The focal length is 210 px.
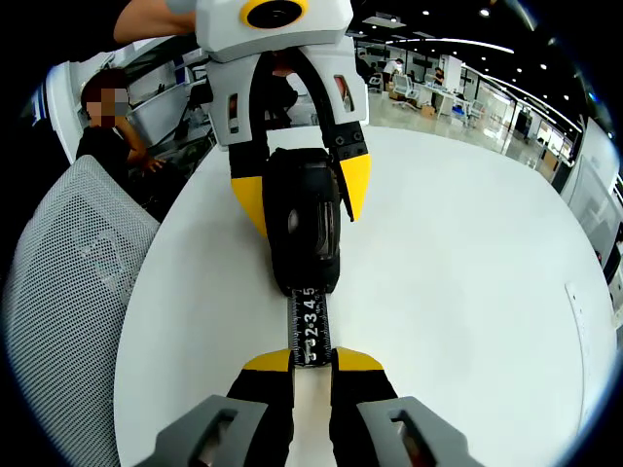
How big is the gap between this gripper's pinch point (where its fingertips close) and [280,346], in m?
0.03

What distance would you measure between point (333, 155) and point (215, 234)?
0.14 meters

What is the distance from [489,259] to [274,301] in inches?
8.29

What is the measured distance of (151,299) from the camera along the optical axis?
0.15 m

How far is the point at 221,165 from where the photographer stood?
0.30 metres

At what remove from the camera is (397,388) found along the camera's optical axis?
0.10 metres

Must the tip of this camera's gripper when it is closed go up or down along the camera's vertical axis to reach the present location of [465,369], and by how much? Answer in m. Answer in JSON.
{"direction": "down", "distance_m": 0.028}

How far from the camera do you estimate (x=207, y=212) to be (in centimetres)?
21.4

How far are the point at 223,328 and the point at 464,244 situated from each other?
0.754ft

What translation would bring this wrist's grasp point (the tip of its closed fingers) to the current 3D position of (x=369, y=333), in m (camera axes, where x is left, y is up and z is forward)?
(-0.033, 0.003, 0.003)

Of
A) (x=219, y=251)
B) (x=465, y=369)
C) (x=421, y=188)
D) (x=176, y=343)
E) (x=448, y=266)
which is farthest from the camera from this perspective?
(x=421, y=188)

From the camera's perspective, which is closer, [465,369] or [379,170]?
[465,369]

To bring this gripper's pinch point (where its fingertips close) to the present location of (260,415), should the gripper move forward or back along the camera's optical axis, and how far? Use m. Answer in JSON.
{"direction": "back", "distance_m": 0.083}

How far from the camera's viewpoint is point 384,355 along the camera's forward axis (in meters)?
0.12

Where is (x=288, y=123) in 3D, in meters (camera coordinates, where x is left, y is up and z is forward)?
(0.125, 0.608, 0.872)

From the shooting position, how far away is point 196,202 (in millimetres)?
230

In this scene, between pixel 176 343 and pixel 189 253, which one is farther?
pixel 189 253

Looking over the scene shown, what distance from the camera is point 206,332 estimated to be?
5.17 inches

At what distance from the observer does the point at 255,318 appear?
139 millimetres

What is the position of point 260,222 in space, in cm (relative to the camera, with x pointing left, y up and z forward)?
(3.7, 1.7, 13.7)

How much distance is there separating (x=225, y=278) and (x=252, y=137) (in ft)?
0.37

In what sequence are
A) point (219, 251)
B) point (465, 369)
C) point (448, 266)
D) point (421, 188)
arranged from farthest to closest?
point (421, 188)
point (219, 251)
point (448, 266)
point (465, 369)

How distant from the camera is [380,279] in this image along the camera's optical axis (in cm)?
15.3

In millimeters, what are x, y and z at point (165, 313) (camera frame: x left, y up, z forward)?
(129, -58, 139)

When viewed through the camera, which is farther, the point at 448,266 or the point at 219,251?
the point at 219,251

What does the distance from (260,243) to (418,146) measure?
1.176 ft

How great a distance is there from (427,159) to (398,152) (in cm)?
5.5
